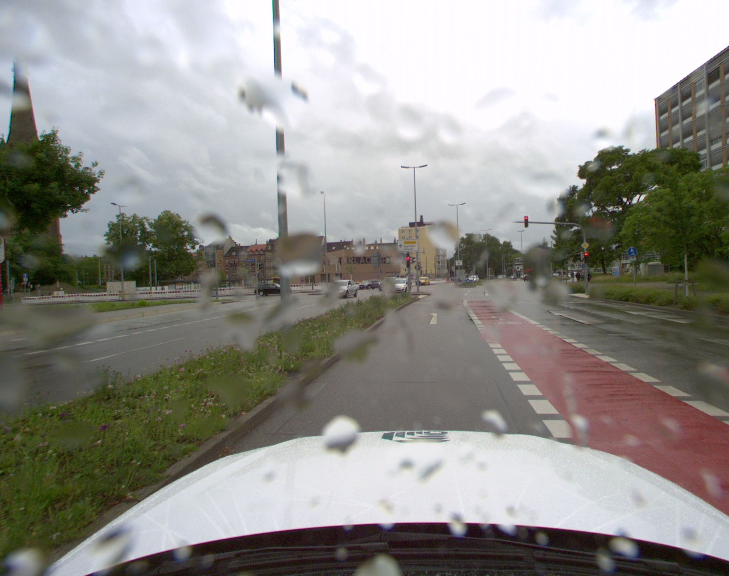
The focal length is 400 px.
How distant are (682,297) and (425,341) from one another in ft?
45.4

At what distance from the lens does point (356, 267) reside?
72.2m

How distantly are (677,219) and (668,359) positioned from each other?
11973 millimetres

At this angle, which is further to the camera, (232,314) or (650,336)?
(232,314)

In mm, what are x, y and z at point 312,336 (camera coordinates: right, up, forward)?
(-1067, -1032, 8980)

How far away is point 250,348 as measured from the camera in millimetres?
7483

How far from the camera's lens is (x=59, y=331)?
56.3 ft

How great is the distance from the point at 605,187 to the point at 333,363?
192 ft

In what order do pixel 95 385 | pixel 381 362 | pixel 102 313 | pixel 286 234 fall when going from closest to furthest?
pixel 95 385
pixel 381 362
pixel 286 234
pixel 102 313

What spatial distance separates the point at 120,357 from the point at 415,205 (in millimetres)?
32614

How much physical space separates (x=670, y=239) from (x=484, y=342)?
12.7m

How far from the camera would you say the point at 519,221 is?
28.9 metres

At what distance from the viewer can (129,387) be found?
5357 mm

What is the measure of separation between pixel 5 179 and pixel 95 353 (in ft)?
59.2

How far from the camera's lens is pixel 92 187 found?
2491 cm

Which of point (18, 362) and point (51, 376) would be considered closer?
point (51, 376)

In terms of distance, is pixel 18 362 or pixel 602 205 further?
pixel 602 205

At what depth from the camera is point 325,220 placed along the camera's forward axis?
5198 centimetres

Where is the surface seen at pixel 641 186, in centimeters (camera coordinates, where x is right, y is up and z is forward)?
(3678, 1329, 4895)

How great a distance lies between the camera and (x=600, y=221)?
54.2 meters

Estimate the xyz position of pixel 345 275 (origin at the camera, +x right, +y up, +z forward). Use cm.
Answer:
(-319, 246, 7933)

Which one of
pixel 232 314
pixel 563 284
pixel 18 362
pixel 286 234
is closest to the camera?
pixel 286 234

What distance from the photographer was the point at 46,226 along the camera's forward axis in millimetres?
24620
